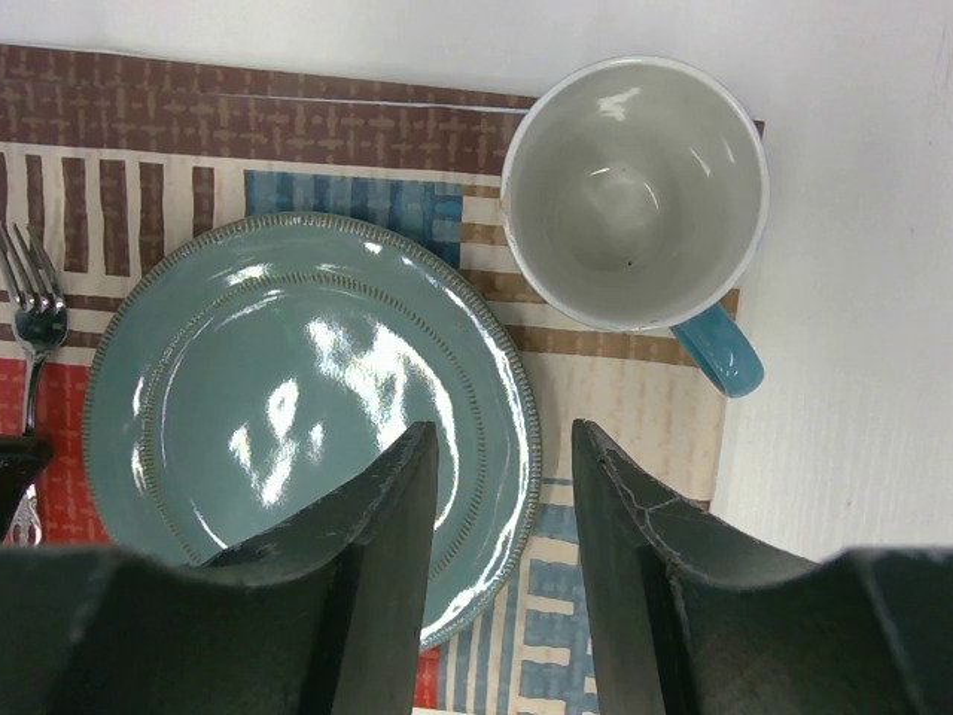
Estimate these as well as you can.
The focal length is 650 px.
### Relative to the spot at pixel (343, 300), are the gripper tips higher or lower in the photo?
Lower.

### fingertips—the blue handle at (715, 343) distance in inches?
About 4 inches.

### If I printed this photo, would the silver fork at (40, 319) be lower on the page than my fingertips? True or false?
False.

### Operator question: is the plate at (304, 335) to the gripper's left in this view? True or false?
True.

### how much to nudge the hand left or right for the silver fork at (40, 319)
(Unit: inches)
9 inches left.

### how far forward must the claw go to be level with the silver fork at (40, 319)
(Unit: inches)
About 5 inches.

